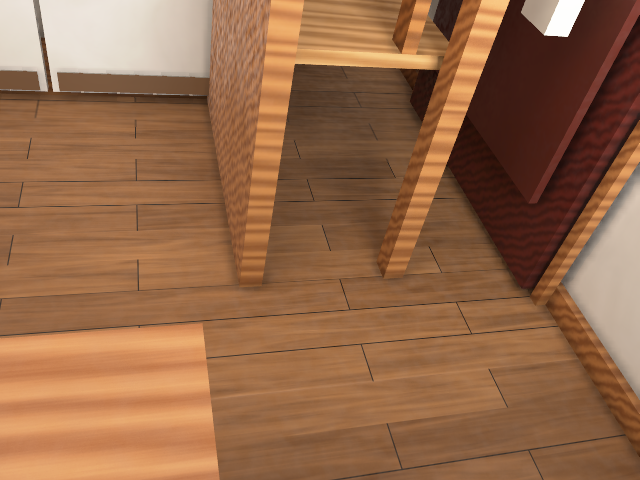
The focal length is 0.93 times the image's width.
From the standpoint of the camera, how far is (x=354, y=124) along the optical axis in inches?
104.24

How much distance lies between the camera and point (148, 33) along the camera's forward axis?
2.280 metres

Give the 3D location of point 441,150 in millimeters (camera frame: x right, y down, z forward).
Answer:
(334, -246, 1643)

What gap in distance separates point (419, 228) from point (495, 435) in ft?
2.081

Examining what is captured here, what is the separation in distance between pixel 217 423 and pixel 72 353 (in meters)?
0.873

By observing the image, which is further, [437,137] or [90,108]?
[90,108]

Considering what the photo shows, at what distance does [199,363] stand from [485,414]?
46.12 inches

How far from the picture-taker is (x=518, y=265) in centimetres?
204.8

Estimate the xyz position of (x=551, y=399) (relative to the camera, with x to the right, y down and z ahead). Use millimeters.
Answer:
(678, 467, 1747)

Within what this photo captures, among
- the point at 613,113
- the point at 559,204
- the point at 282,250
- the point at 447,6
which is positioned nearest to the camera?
the point at 613,113

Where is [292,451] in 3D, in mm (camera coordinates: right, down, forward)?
(-69, 531, 1498)

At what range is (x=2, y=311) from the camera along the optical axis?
5.418 feet

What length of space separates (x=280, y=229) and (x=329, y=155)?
1.681 feet

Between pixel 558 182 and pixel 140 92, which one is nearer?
pixel 558 182

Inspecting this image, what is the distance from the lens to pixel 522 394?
174.2 cm

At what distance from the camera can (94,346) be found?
724 millimetres

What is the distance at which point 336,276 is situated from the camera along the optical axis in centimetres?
196.0

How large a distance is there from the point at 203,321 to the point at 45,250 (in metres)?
0.552

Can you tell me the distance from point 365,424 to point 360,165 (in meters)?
1.160

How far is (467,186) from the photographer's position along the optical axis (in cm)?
235.4

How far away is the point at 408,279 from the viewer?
6.579 feet

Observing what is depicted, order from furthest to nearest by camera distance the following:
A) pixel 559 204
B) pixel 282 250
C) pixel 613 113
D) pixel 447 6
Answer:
pixel 447 6 → pixel 282 250 → pixel 559 204 → pixel 613 113
